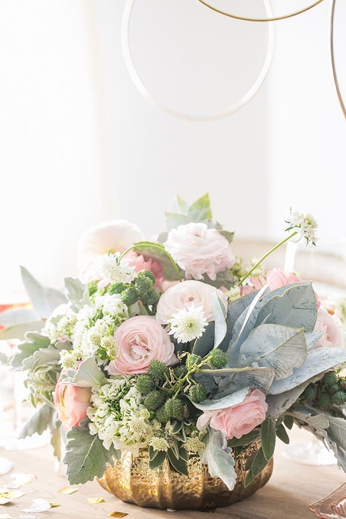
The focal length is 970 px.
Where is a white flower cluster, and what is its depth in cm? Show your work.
Location: (120, 416)
Edges: (105, 383), (137, 455)
Span in the image = √((137 − 105)² + (455 − 383)²) = 79 px
True span ≈ 7.2 cm
Distance = focal length × true span ÷ span in the image = 970 × 7.2 ÷ 79 = 88.4 cm
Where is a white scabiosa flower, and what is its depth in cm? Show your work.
Location: (188, 323)
Edges: (173, 335), (203, 312)
Span in the image = √((203 − 173)² + (335 − 312)²) = 38 px
True span ≈ 3.5 cm
Distance = focal length × true span ÷ span in the image = 970 × 3.5 ÷ 38 = 89.3 cm
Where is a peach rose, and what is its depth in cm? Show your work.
Location: (187, 299)
Edges: (157, 305), (224, 292)
Span in the image = √((224 − 157)² + (305 − 292)²) = 68 px
True span ≈ 6.6 cm
Distance = focal length × true span ÷ span in the image = 970 × 6.6 ÷ 68 = 94.1 cm
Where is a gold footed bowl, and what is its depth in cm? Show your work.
Location: (179, 485)
Edges: (99, 481), (265, 483)
Span in the image = √((265 − 99)² + (483 − 481)²) = 166 px
True span ≈ 16.2 cm
Distance = focal length × true span ÷ span in the image = 970 × 16.2 ÷ 166 = 94.7 cm
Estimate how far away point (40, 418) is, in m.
1.042
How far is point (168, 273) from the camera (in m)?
1.036
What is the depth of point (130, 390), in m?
0.909
